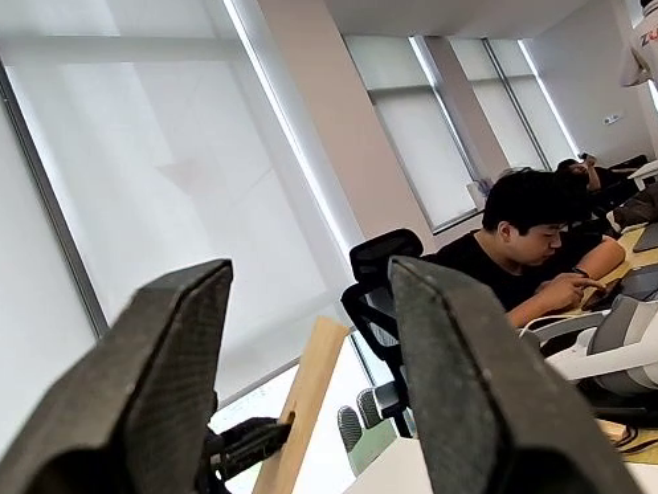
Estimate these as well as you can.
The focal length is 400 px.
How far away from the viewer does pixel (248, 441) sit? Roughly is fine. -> The picture puts pixel (248, 441) at a depth of 37 centimeters.
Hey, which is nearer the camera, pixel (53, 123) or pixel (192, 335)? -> Of the two, pixel (53, 123) and pixel (192, 335), the one nearest the camera is pixel (192, 335).
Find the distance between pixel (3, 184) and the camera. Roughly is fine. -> The distance between the lens and pixel (3, 184) is 131 centimeters.
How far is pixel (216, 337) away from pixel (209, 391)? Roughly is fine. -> The 3D distance between pixel (216, 337) and pixel (209, 391) comes to 1 centimeter.
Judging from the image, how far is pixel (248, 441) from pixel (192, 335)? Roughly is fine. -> The distance separating pixel (248, 441) and pixel (192, 335) is roughly 34 centimeters.
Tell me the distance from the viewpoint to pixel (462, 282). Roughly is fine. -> The picture puts pixel (462, 282) at a depth of 8 centimeters.
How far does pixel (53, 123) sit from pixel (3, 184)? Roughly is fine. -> Straight-line distance, pixel (3, 184) to pixel (53, 123): 31 centimeters.
